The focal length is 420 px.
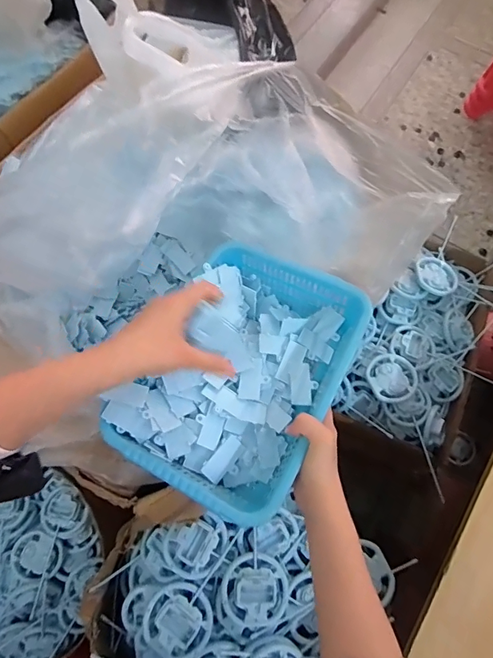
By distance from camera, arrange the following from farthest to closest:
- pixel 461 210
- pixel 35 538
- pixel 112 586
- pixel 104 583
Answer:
pixel 461 210 → pixel 35 538 → pixel 112 586 → pixel 104 583

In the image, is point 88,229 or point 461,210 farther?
point 461,210

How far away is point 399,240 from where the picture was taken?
493 millimetres

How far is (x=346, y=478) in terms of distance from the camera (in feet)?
4.02

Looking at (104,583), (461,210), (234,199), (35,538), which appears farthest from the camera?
(461,210)

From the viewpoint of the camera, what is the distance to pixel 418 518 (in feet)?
3.07

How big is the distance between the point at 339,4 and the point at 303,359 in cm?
204.1

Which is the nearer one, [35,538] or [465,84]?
[35,538]

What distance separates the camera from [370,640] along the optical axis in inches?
13.49

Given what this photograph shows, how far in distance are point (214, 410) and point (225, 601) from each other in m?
0.37

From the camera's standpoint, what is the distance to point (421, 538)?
915 millimetres

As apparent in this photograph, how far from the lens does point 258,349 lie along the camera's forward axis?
515 mm

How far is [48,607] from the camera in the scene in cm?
86.1

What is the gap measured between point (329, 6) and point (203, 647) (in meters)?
2.32

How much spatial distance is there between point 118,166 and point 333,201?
29.9 cm

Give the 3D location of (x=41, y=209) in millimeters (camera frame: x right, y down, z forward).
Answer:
(-234, -136, 481)

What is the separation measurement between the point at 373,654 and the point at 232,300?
374mm

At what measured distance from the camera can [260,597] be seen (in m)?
0.63

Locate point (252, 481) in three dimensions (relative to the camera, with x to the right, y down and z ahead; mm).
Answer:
(7, 172, 477)

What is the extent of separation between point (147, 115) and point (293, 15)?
186.4cm

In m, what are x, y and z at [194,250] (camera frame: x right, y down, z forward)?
(-0.083, -0.123, 0.666)

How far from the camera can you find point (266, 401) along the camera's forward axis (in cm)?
49.1

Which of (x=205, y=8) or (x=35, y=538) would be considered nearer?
(x=205, y=8)
